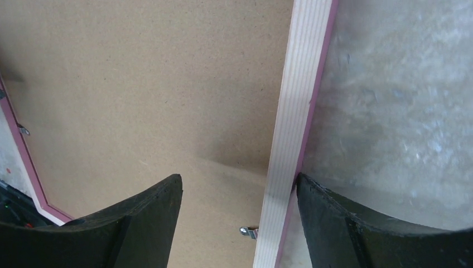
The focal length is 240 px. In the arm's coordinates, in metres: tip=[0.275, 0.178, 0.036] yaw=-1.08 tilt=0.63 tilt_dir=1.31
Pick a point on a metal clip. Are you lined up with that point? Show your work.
Metal clip: at (247, 231)
Spot straight below the gripper: (246, 167)
Error right in the image ~ 0.002 m
Error up in the image ~ -0.056 m
Image right, in the arm's axes = (cos(yaw), sin(yaw)) = (cos(-1.08), sin(-1.08)) = (0.471, -0.882)
Image up, in the arm's axes = (-sin(yaw), cos(yaw)) = (0.882, 0.471)
Move = error right * image right + error up * image up = 0.002 * (0.471, -0.882) + (-0.056) * (0.882, 0.471) = (-0.048, -0.028) m
Target = tip + move = (0.275, 0.178) + (-0.048, -0.028) = (0.227, 0.150) m
Distance to move = sqrt((-0.048)**2 + (-0.028)**2) = 0.056 m
Lined up (within 0.02 m)? 0.056 >= 0.02, so no
